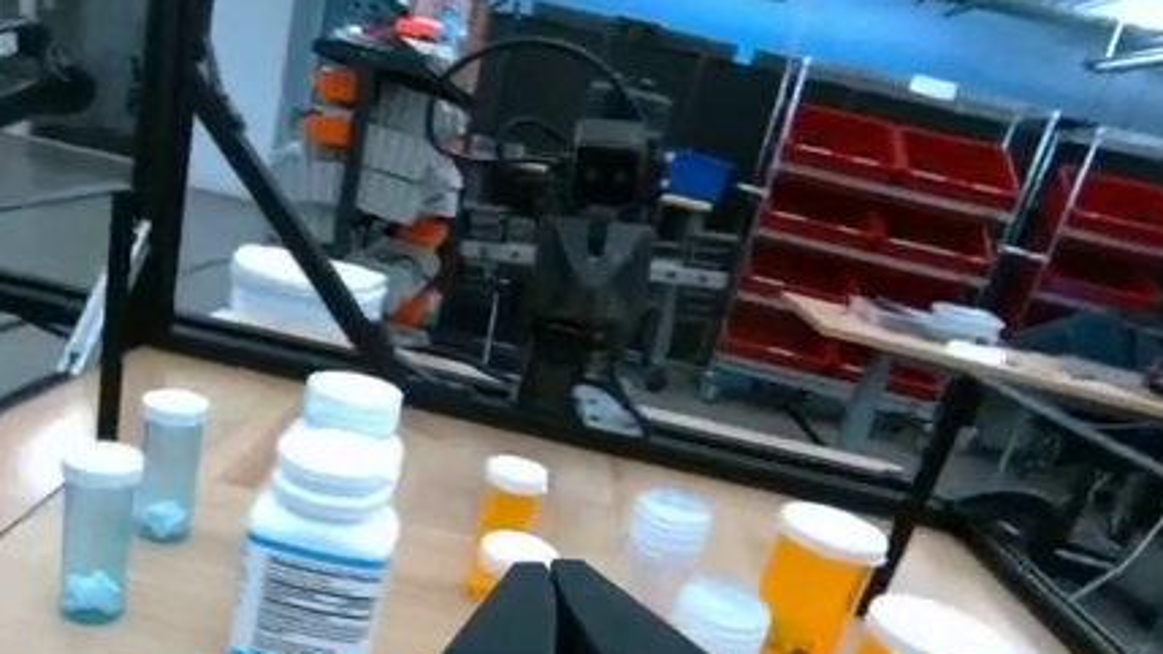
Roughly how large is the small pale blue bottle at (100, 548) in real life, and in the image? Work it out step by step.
Physical size: about 6.6 cm
Endpoints: (99, 623), (103, 444)
Size in pixels = sqrt((103 - 99)^2 + (623 - 444)^2) = 179 px
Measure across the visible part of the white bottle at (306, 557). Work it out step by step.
Physical size: about 4.6 cm
Endpoints: (248, 544), (386, 575)
Size in pixels = sqrt((386 - 248)^2 + (575 - 544)^2) = 141 px
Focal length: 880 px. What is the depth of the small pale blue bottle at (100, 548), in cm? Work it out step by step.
Distance = focal length * physical size / size in pixels = 880 * 6.6 / 179 = 32.4 cm
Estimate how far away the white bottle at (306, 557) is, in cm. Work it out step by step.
Distance = focal length * physical size / size in pixels = 880 * 4.6 / 141 = 28.7 cm
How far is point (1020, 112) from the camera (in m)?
4.30
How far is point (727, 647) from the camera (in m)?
0.29
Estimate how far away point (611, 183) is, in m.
0.57
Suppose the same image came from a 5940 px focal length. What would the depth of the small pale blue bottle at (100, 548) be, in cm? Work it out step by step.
Distance = focal length * physical size / size in pixels = 5940 * 6.6 / 179 = 219.0 cm
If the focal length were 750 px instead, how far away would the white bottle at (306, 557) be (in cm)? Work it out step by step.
Distance = focal length * physical size / size in pixels = 750 * 4.6 / 141 = 24.5 cm
